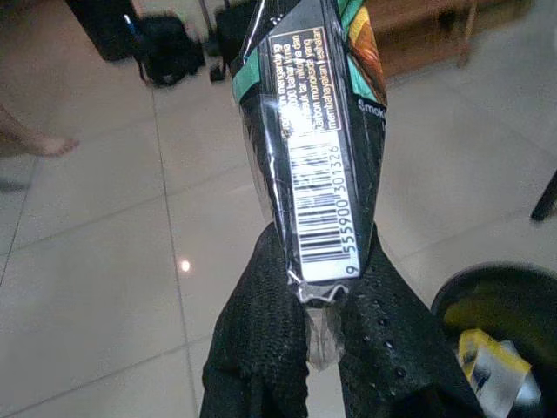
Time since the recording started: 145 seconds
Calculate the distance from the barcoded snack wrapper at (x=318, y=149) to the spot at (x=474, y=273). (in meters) The direct distance between the barcoded snack wrapper at (x=318, y=149) and the spot at (x=474, y=273) works out to 0.588 m.
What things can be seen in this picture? Barcoded packet, black gripper fingers, tiled floor, bare foot, black bin, wooden furniture, black bag.
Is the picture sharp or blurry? The picture is somewhat blurry and grainy, especially in the background.
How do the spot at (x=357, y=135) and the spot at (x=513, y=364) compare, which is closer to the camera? Out of the spot at (x=357, y=135) and the spot at (x=513, y=364), closest to the camera is the spot at (x=357, y=135).
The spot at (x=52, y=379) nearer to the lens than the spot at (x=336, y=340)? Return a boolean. False
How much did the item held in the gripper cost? Can't tell from the photo.
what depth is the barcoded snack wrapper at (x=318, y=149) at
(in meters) The camera depth at the barcoded snack wrapper at (x=318, y=149) is 0.074 m.
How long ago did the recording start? The recording started 145 seconds ago.
